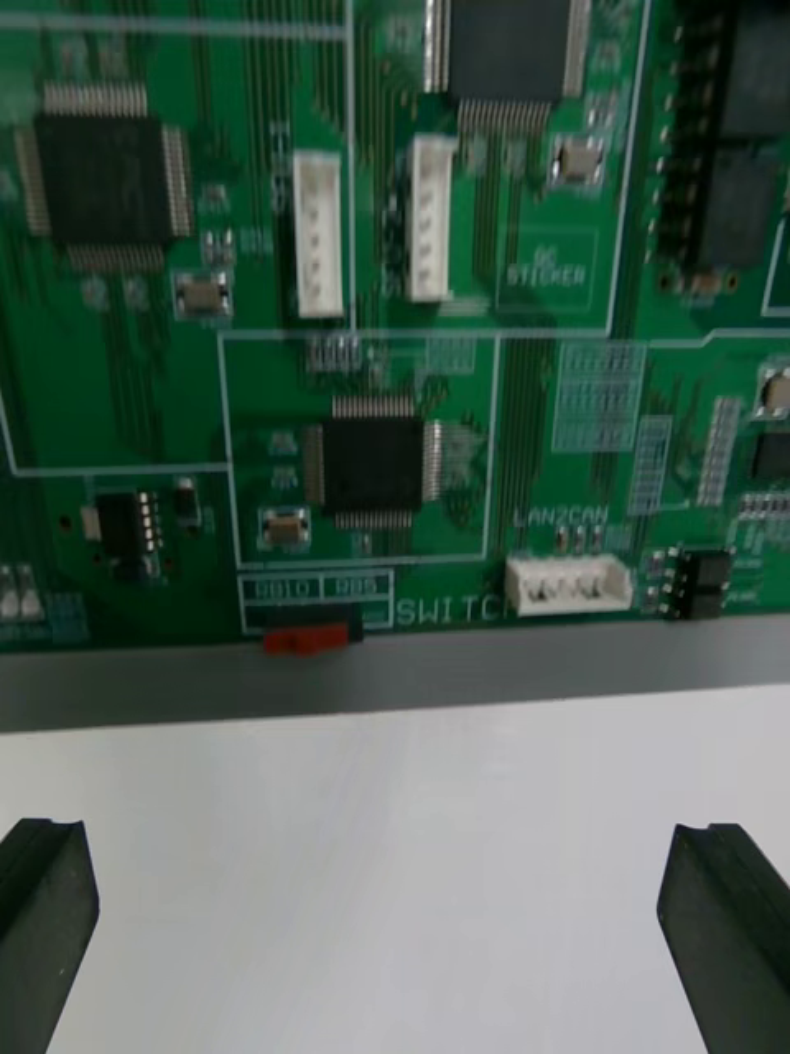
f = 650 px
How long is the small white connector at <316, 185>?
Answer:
It comes to about 1.3 centimeters.
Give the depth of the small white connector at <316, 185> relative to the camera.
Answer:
It's roughly 5.3 centimeters from the lens.
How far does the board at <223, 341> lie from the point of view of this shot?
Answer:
The depth is 5.8 centimeters.
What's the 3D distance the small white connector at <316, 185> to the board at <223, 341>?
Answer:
They're about 1.5 centimeters apart.
